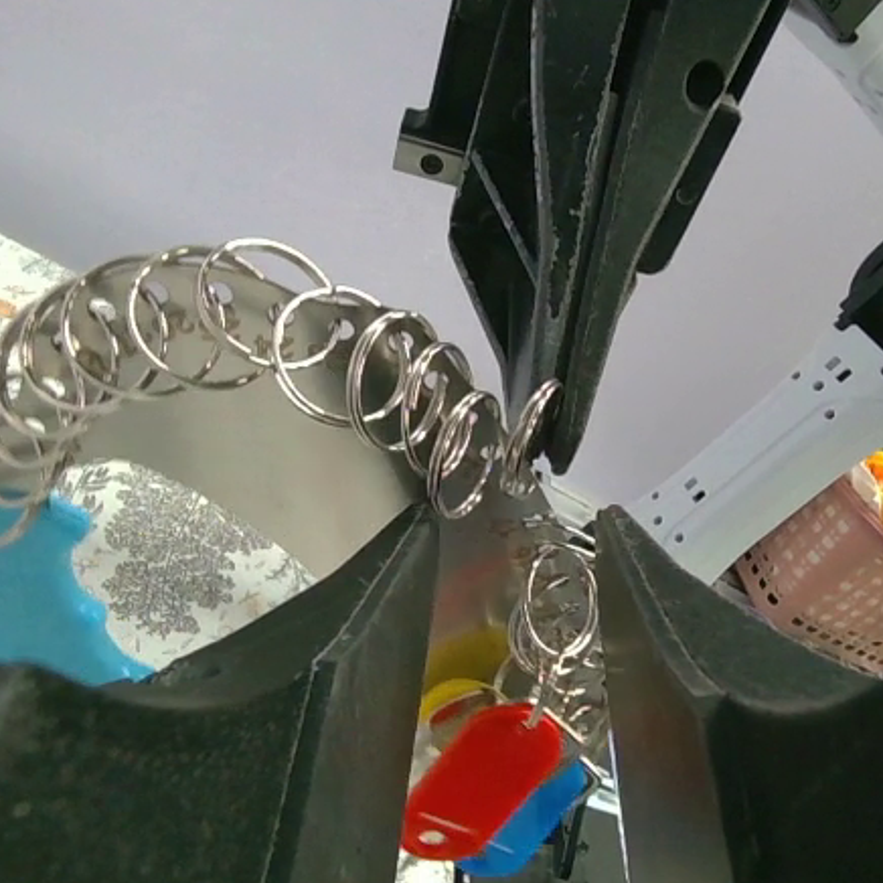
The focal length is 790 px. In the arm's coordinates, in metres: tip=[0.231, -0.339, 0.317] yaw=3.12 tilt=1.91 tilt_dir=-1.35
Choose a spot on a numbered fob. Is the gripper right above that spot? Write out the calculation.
Numbered fob: pixel (501, 756)
Spot straight below the gripper: (491, 540)
Error right in the picture ≈ 0.028 m
Error up in the picture ≈ -0.009 m
Picture right, in the arm's axes = (cos(yaw), sin(yaw)) = (cos(3.12), sin(3.12)) = (-1.000, 0.022)
Picture up, in the arm's axes = (-sin(yaw), cos(yaw)) = (-0.022, -1.000)
Move = error right × picture right + error up × picture up = 0.028 × (-1.000, 0.022) + (-0.009) × (-0.022, -1.000) = (-0.028, 0.010) m
Goal = tip + move = (0.231, -0.339) + (-0.028, 0.010) = (0.203, -0.329) m
Distance to move = √((-0.028)² + 0.010²) = 0.030 m
Lined up (within 0.02 m)? 0.030 ≥ 0.02, so no
